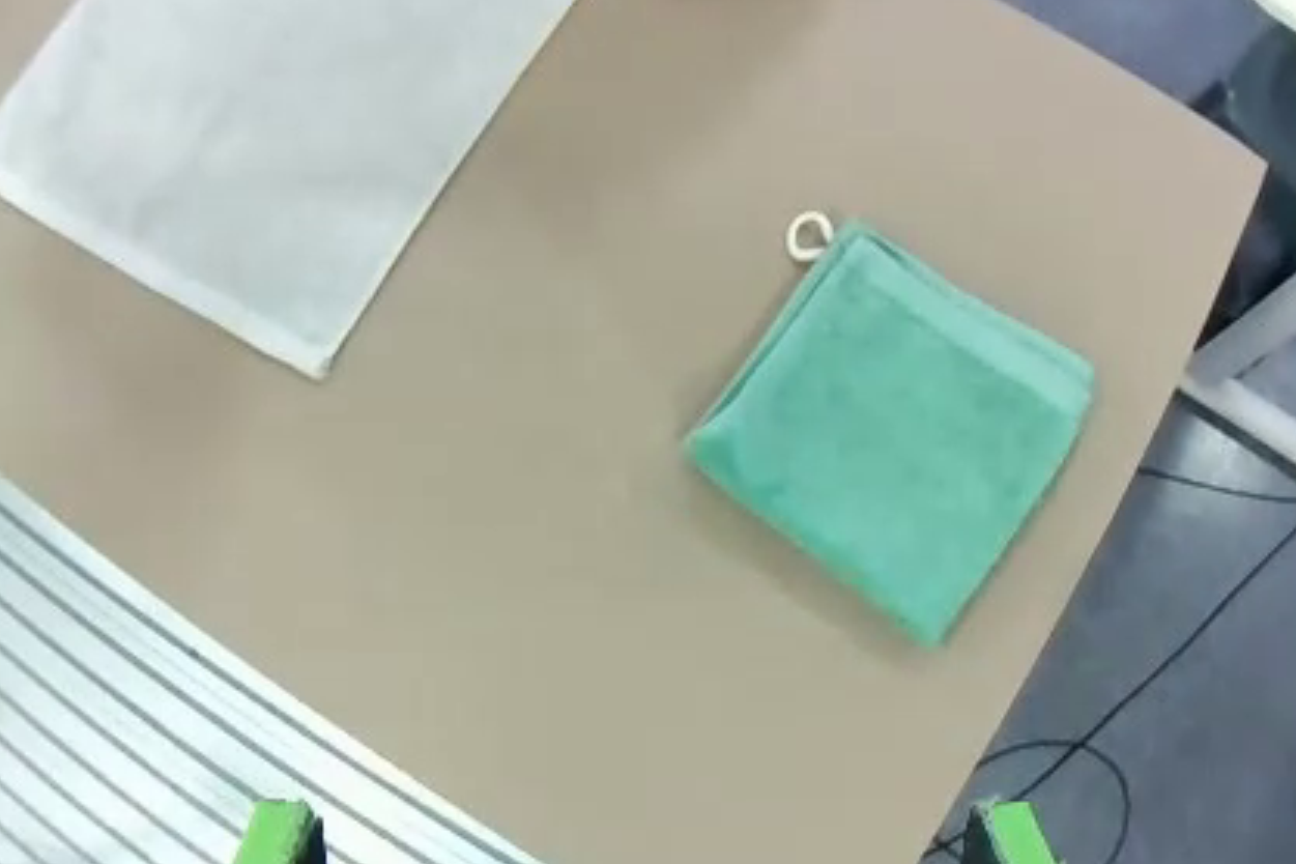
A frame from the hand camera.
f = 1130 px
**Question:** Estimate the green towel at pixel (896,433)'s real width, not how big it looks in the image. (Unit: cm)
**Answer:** Probably around 17.3 centimeters.

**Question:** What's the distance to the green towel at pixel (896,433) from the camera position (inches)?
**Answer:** It's roughly 23.3 inches from the lens.

